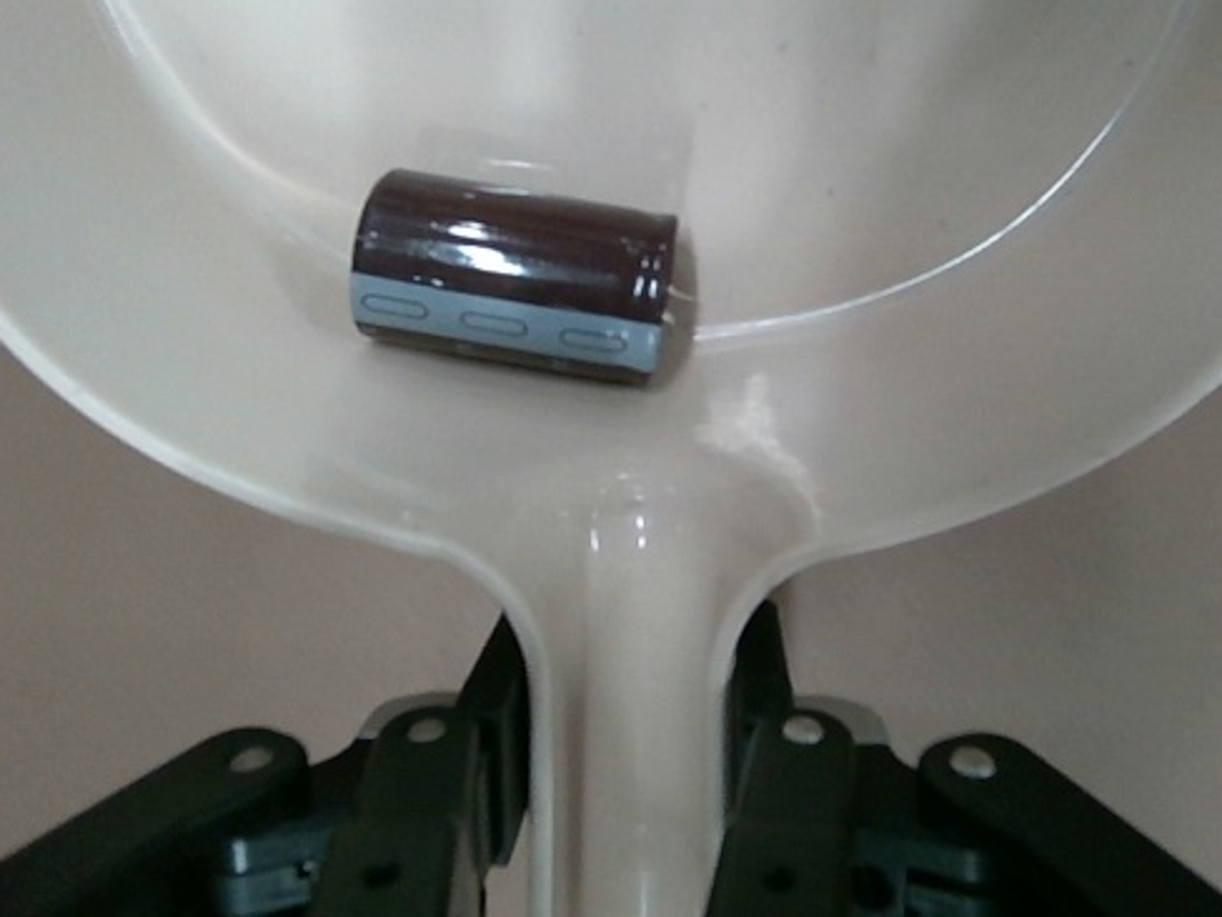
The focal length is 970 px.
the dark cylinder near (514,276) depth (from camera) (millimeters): 169
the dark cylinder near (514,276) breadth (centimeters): 3
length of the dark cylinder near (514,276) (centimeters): 6
